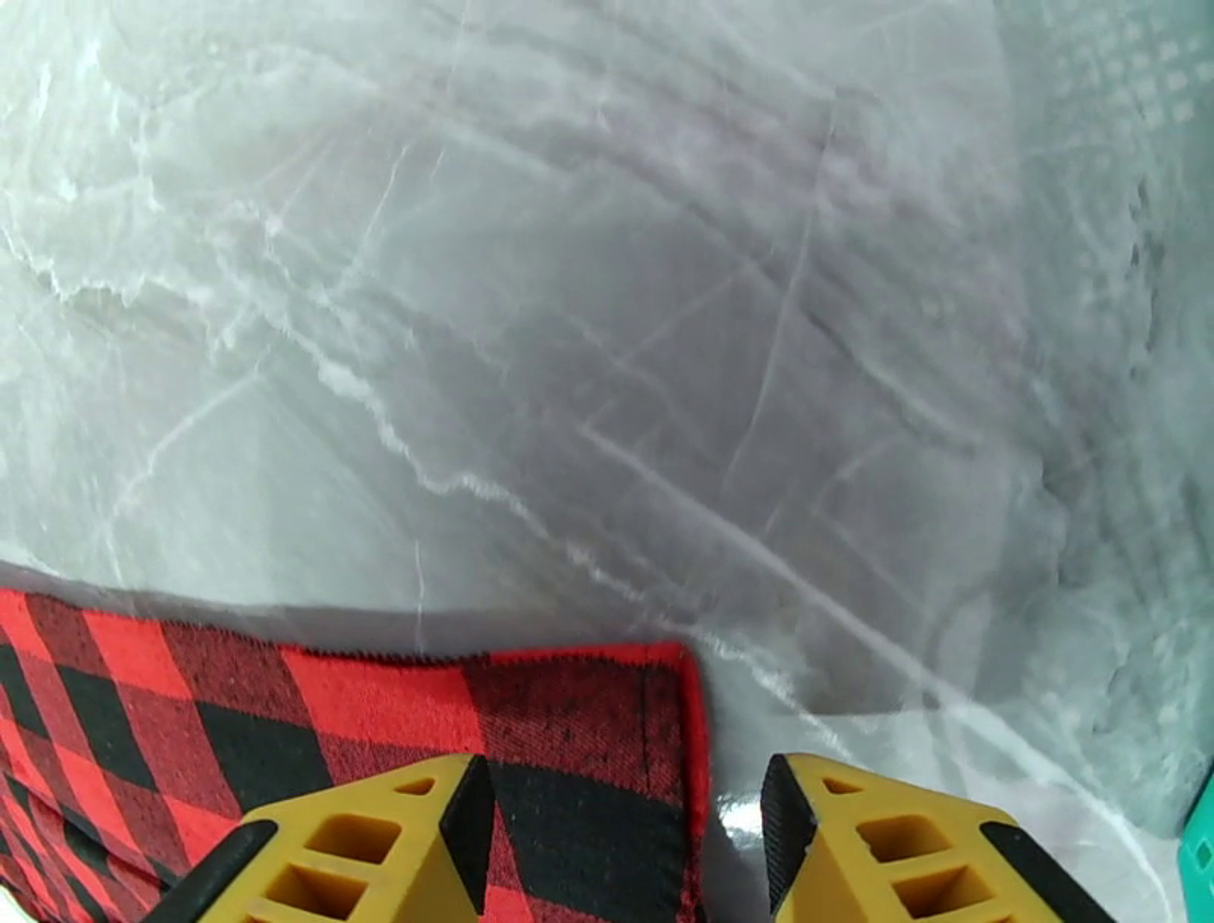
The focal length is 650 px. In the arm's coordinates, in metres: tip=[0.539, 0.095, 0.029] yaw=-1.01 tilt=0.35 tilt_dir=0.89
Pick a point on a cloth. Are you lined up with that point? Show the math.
Cloth: pixel (144, 732)
Spot straight below the gripper: (646, 741)
Gap right in the image ≈ -0.137 m
Gap up in the image ≈ -0.028 m
Image right, in the arm's axes = (cos(yaw), sin(yaw)) = (cos(-1.01), sin(-1.01)) = (0.532, -0.847)
Image up, in the arm's axes = (-sin(yaw), cos(yaw)) = (0.847, 0.532)
Move = gap right * image right + gap up * image up = -0.137 * (0.532, -0.847) + (-0.028) * (0.847, 0.532) = (-0.097, 0.101) m
Goal = tip + move = (0.539, 0.095) + (-0.097, 0.101) = (0.442, 0.196) m
Length of the move = sqrt((-0.097)^2 + 0.101^2) = 0.140 m
Lined up (within 0.02 m)? 0.140 >= 0.02, so no
